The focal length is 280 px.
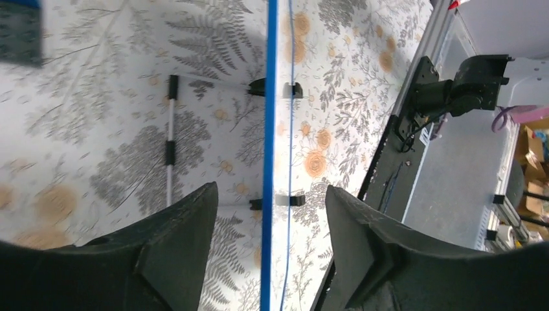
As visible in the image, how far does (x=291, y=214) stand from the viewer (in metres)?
0.391

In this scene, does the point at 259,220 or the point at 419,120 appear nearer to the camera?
the point at 259,220

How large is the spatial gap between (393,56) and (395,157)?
0.194 m

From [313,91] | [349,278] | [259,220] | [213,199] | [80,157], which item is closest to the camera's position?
[349,278]

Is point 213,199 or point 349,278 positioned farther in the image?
point 213,199

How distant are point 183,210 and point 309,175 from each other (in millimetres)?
320

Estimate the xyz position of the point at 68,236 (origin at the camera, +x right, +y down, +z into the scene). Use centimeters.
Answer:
(-18.8, 7.1, 25.0)

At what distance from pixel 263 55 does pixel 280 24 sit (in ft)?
0.178

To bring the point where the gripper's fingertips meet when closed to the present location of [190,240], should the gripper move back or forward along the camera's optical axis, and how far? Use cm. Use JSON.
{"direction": "back", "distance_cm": 4.5}

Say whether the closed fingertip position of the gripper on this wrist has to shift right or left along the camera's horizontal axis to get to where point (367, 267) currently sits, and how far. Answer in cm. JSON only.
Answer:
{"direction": "right", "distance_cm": 2.9}

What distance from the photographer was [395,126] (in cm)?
52.6

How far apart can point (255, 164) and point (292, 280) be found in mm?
175

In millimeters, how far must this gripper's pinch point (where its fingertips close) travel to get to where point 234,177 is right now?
200

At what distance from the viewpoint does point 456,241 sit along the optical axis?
66.2cm

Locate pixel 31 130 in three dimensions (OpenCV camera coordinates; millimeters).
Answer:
(-211, -24, 237)

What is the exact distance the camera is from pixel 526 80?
41.6cm

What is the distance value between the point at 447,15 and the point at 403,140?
14.30 inches

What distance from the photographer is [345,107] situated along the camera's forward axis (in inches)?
17.91

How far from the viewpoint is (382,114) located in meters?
0.511

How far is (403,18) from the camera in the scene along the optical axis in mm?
553

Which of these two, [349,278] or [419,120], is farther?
[419,120]

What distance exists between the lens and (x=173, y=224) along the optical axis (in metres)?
0.089

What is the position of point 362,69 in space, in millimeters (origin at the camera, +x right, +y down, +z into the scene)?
(150, -154, 481)

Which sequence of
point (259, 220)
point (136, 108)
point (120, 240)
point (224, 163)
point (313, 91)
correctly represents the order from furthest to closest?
point (313, 91) → point (259, 220) → point (224, 163) → point (136, 108) → point (120, 240)

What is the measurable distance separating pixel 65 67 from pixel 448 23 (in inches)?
30.25

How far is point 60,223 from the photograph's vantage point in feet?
0.810

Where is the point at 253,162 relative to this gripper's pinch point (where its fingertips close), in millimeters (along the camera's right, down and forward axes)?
(-27, -13, 209)
